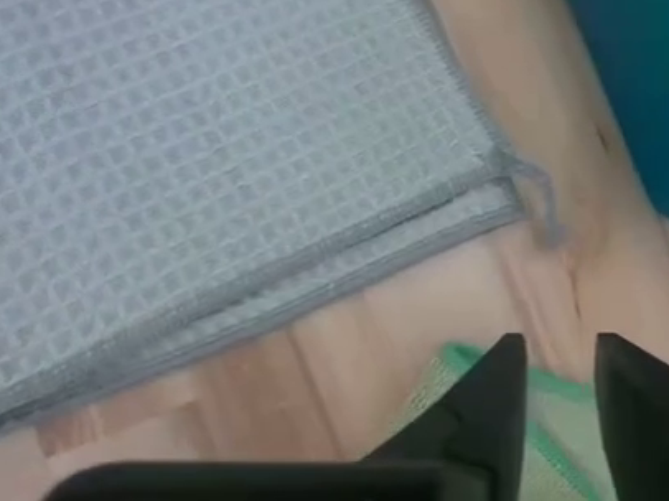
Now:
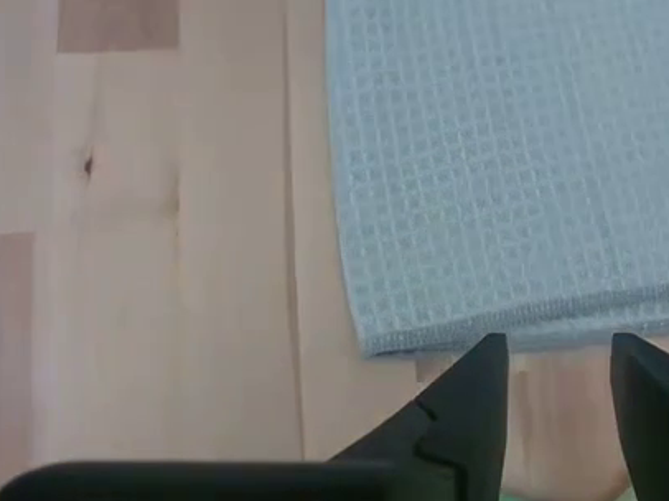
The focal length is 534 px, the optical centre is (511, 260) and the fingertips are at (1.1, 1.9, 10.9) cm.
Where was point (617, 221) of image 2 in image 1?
[259, 175]
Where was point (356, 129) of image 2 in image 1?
out of view
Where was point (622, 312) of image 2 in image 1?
[297, 279]
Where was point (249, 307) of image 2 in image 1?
out of view
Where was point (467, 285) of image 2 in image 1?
[76, 309]
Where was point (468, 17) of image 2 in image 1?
out of view
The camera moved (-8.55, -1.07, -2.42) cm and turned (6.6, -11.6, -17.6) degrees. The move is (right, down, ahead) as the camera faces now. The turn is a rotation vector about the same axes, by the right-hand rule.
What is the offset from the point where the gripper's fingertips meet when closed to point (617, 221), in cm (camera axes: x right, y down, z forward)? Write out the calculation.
In image 1: (259, 175)
Lens distortion: small
With the camera's turn undone = (259, 175) rotated by (-6.6, 11.6, 17.6) degrees = (407, 189)
Disparity in x = 407 - 617 = -210 px
Pixels from centre = 407 - 511 = -104 px
Depth = (focal length * move right - pixels from centre * move ahead) / disparity = (534 * (-8.55) - (-104) * (-2.42)) / (-210) = (-4565.7 - 251.68) / (-210) = -4817.38 / (-210) = 22.9 cm
Right of the camera = (x - centre x) * depth / focal length = (617 - 511) * 22.9 / 534 = 4.5 cm
Down from the camera = (y - centre y) * depth / focal length = (221 - 260) * 22.9 / 534 = -1.7 cm
From the fingertips = (right, down, depth) - fingertips = (4.5, -1.7, 22.9) - (1.1, 1.9, 10.9) = (3.4, -3.6, 12.0) cm
If I closed now, would that point be between the fingertips? no
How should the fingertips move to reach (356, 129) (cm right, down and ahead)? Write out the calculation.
In image 1: out of view, so can't triangulate
Depth by eye ~ 22.2 cm
Right of the camera = (x - centre x) * depth / focal length = (356 - 511) * 22.2 / 534 = -6.4 cm
Down from the camera = (y - centre y) * depth / focal length = (129 - 260) * 22.2 / 534 = -5.4 cm
From the fingertips = (right, down, depth) - fingertips = (-6.4, -5.4, 22.2) - (1.1, 1.9, 10.9) = (-7.5, -7.3, 11.3) cm
If I closed now, would that point be between the fingertips? no
